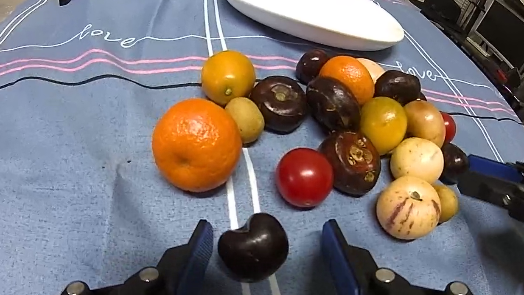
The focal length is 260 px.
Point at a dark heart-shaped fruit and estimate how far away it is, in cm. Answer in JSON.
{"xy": [252, 253], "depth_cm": 10.4}
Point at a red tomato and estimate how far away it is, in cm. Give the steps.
Pixel: (304, 177)
Endpoints: (304, 147), (304, 209)
Span in pixels = 209 - 147 = 62 px
Real span ~ 3.3 cm
Depth = focal length * real span / span in pixels = 260 * 3.3 / 62 = 13.8 cm
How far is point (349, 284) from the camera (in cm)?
7.7
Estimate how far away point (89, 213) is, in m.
0.110
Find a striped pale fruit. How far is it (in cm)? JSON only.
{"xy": [409, 214], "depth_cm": 12.5}
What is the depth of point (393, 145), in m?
0.167
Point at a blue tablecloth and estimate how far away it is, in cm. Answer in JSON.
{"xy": [55, 186], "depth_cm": 11.3}
